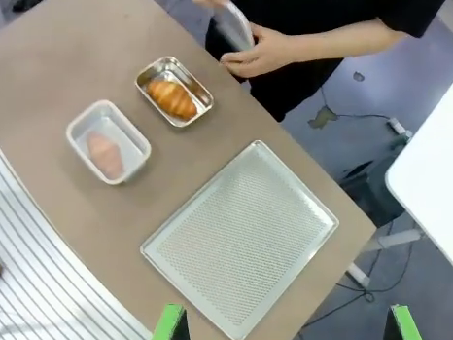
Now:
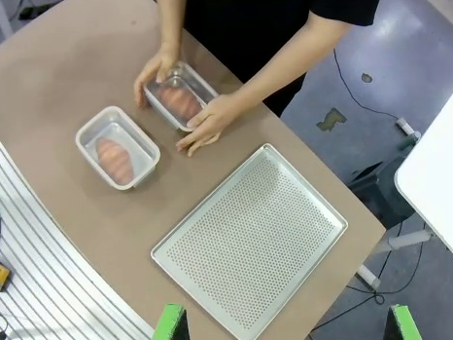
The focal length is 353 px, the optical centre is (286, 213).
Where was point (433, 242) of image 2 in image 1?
[422, 241]
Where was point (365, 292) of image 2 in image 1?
[355, 290]
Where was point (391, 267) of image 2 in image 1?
[380, 265]
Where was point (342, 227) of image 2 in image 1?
[333, 225]
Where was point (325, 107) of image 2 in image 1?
[317, 105]
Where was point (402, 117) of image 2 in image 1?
[394, 116]
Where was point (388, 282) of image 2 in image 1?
[378, 280]
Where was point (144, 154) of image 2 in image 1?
[134, 148]
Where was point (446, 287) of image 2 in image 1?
[436, 287]
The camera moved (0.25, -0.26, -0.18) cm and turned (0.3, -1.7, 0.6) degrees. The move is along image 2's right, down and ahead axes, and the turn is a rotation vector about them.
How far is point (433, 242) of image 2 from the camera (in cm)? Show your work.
Same point in image 1: (422, 241)
Lens distortion: too large to triangulate
Depth ≈ 209.1 cm
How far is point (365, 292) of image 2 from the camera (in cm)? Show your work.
Same point in image 1: (355, 290)
Lens distortion: small
Corrected for the turn = (355, 290) rotated by (-0.3, 1.7, -0.6) degrees = (367, 292)
Disparity in x = 367 - 365 = 2 px, too small to triangulate
Depth ≈ 186.0 cm
